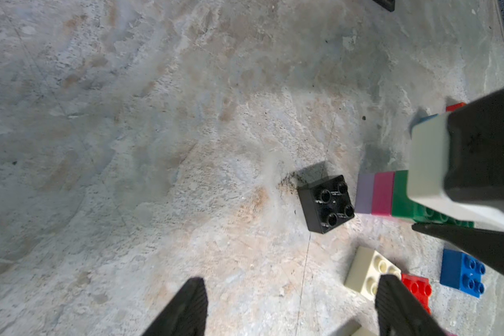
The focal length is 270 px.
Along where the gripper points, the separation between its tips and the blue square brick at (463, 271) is 4.3 in.
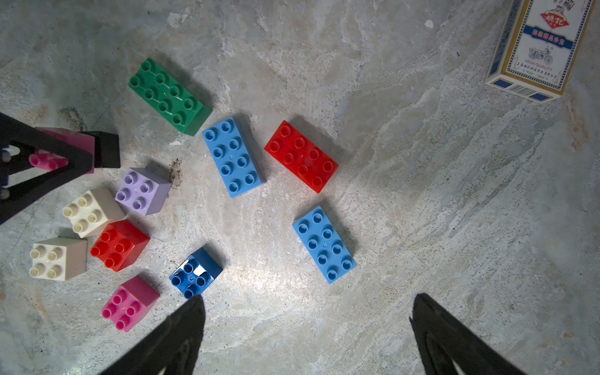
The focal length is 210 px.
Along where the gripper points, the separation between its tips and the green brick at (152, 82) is 5.6 in.
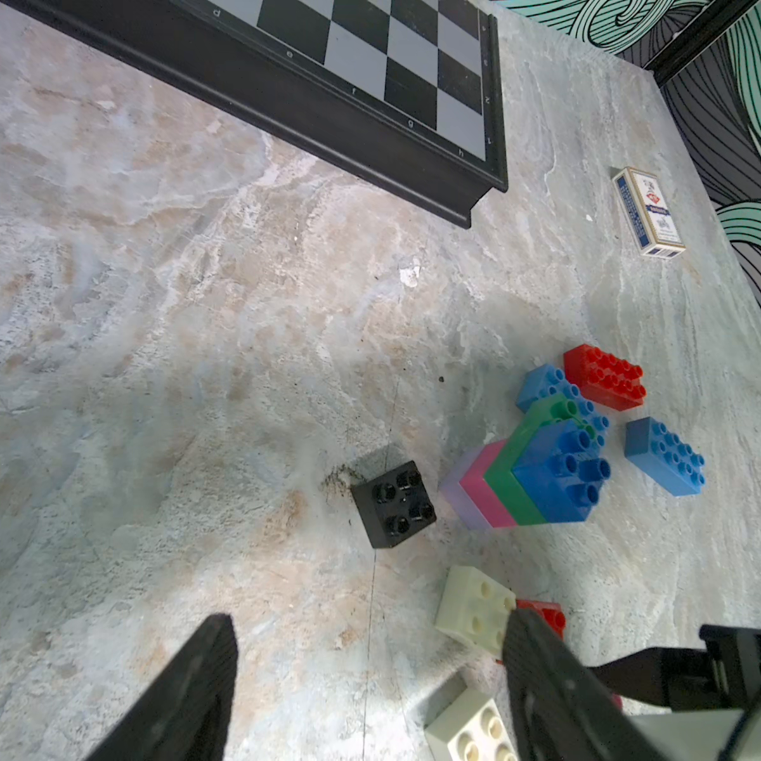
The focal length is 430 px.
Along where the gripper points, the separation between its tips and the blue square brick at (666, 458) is 8.2 in.
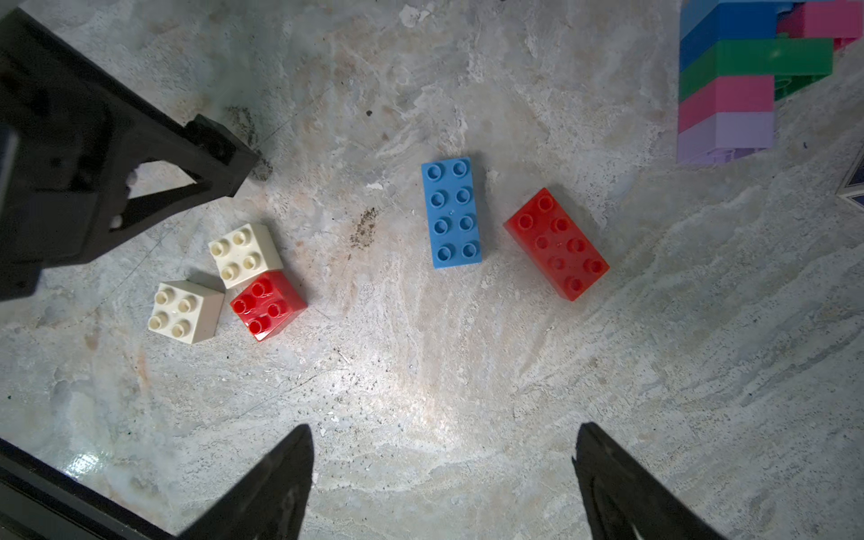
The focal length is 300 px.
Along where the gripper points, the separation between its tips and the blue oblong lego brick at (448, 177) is 5.3 in.
